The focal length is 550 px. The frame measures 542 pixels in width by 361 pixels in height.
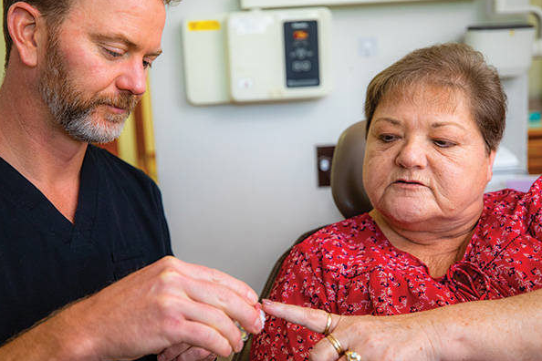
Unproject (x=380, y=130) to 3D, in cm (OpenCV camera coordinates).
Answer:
(25, -12, 127)

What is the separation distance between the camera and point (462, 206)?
1.23 metres

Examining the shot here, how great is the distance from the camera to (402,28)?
7.34 feet

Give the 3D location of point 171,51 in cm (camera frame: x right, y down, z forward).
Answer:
(-40, -52, 218)

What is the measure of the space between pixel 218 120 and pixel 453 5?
108cm

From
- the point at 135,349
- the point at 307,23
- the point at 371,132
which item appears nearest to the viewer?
the point at 135,349

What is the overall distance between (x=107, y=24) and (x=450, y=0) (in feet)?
5.37

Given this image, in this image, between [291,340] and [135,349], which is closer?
[135,349]

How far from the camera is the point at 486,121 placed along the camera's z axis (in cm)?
124

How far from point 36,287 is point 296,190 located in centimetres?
141

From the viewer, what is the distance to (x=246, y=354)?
4.26ft

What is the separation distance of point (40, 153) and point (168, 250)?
42cm

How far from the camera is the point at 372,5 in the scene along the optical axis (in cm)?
221

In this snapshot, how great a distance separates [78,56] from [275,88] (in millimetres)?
1186

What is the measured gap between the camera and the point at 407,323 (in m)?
0.94

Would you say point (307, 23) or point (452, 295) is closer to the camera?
point (452, 295)

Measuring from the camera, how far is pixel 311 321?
909 millimetres

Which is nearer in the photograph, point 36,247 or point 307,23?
point 36,247

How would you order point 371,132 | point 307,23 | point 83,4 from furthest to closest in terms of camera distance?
point 307,23 > point 371,132 > point 83,4

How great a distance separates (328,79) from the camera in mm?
2186

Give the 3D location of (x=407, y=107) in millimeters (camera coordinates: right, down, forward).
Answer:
(308, -166, 1231)

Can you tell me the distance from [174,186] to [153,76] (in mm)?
462

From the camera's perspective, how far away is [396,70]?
1269 mm
